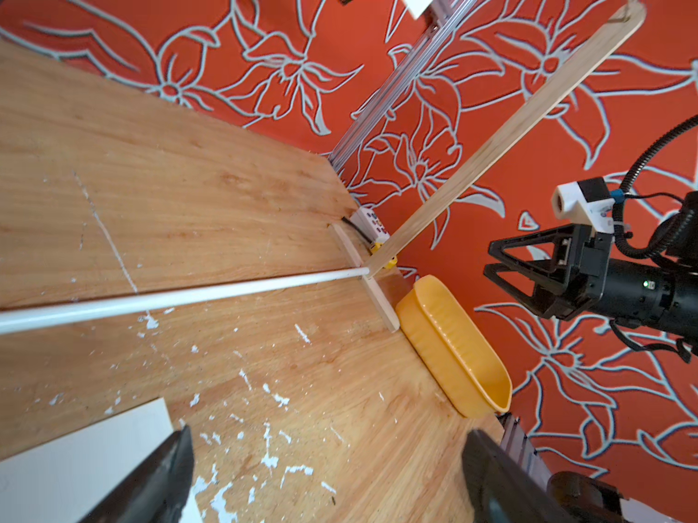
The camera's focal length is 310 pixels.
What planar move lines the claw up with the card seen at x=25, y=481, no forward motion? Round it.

left 0.18 meters and down 0.10 meters

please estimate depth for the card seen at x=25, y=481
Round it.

around 0.18 meters

